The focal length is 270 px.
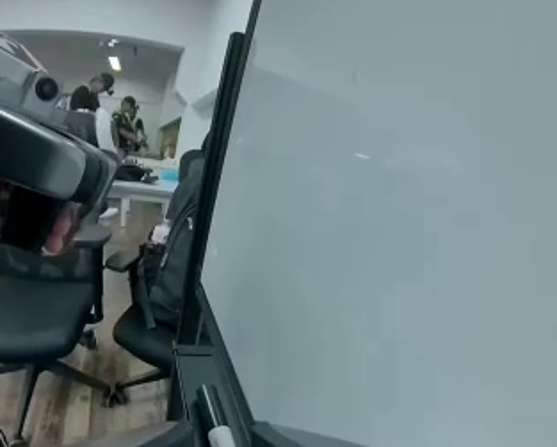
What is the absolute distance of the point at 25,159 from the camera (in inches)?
3.50

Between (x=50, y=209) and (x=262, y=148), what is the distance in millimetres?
165

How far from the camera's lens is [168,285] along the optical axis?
2.467 feet

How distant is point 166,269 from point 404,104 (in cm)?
77.9

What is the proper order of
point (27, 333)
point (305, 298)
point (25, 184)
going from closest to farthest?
point (25, 184) < point (305, 298) < point (27, 333)

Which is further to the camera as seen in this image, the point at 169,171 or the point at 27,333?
the point at 169,171

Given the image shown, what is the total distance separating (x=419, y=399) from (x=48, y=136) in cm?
17.8

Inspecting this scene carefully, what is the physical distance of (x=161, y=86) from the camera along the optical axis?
3372 mm

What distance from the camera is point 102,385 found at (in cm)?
78.0

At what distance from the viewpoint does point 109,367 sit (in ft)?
3.096

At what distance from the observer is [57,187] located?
0.096m

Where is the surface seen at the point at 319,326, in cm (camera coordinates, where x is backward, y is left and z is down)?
(-13.2, -2.2, 5.1)

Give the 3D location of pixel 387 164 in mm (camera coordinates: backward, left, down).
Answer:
(-115, -45, -25)

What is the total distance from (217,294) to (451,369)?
0.799 feet

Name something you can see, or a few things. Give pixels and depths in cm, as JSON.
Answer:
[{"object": "black tray", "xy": [198, 358], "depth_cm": 21.6}]

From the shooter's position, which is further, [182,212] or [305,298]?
[182,212]

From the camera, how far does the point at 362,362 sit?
0.103 metres

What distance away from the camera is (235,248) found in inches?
9.98
